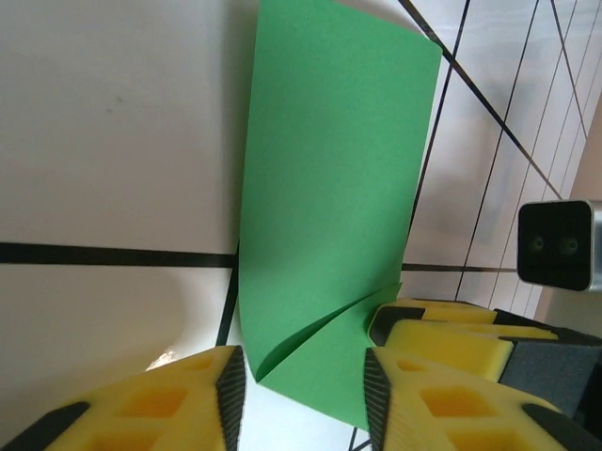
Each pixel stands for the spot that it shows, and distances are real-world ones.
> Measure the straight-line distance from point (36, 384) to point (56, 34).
6.7cm
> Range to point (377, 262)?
15.6cm
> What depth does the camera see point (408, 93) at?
14.1cm
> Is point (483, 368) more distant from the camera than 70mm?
yep
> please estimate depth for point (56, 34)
6.3cm
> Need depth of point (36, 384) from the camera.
7.4cm
